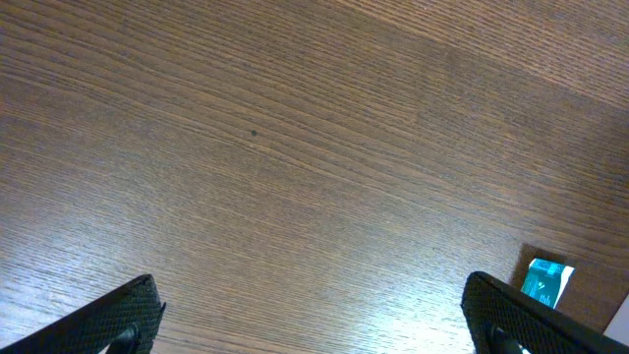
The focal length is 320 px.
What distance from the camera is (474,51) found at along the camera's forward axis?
204 millimetres

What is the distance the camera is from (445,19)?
0.653ft

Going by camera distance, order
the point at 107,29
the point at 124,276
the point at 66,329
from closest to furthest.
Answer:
the point at 66,329, the point at 107,29, the point at 124,276

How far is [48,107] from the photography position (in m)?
0.202

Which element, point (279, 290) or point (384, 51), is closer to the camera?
point (384, 51)

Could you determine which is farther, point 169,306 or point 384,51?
point 169,306

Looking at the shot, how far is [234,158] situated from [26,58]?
140 millimetres

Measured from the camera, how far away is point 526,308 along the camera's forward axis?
70 mm

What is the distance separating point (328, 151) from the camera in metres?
0.215

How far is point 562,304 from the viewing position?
246mm

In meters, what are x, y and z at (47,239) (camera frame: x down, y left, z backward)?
(0.043, 0.188, -0.221)

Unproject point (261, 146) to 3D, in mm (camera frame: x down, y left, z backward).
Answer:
(-21, 36, -212)

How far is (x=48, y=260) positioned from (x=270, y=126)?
0.186 m

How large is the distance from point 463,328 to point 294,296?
0.136 metres

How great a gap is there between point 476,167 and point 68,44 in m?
0.276

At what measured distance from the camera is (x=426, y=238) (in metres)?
0.230

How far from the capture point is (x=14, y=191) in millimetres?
213
